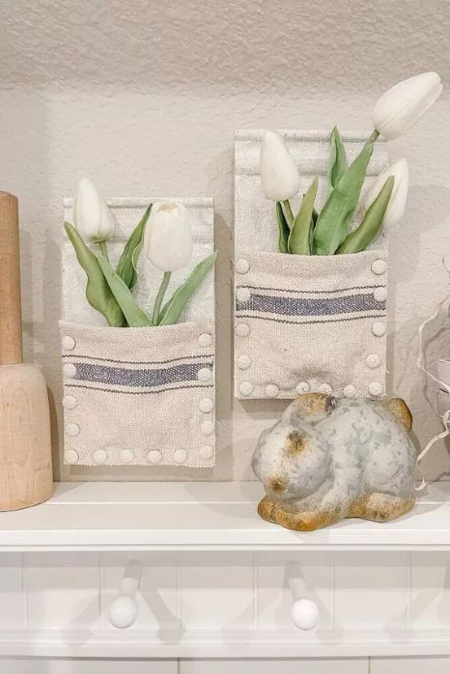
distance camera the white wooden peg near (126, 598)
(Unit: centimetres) Measured from the camera, the white wooden peg near (126, 598) is 66.7 centimetres away.
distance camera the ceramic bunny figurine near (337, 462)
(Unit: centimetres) Measured from the camera, the ceramic bunny figurine near (337, 462) is 66.7 centimetres away.
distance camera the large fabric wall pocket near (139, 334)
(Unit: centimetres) Measured from the camera, the large fabric wall pocket near (139, 334) is 71.0 centimetres away.
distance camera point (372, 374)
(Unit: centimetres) Measured from the camera, point (372, 374) is 73.4 centimetres away.
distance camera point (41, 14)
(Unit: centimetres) Measured from the camera, point (41, 14) is 69.9 centimetres away.
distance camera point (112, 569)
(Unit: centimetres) Measured from the camera, point (112, 569) is 76.8 centimetres away.
